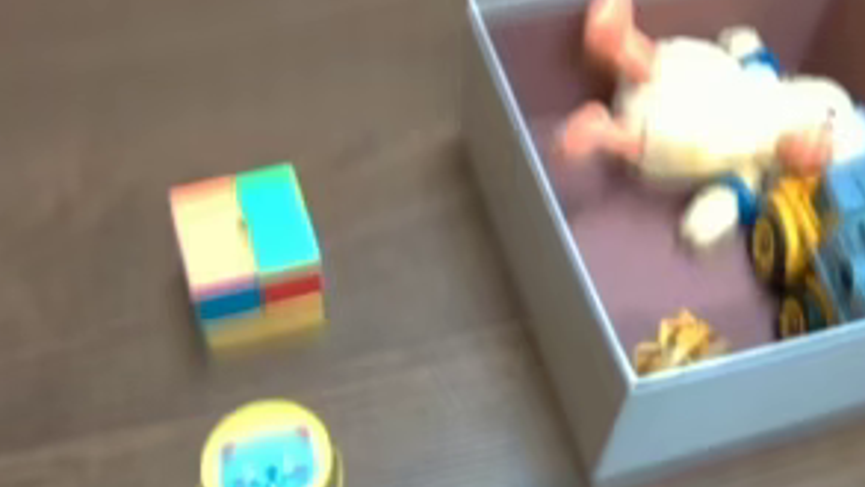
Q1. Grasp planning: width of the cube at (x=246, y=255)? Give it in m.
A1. 0.051 metres

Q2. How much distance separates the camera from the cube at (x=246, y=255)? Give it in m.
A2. 0.368 metres

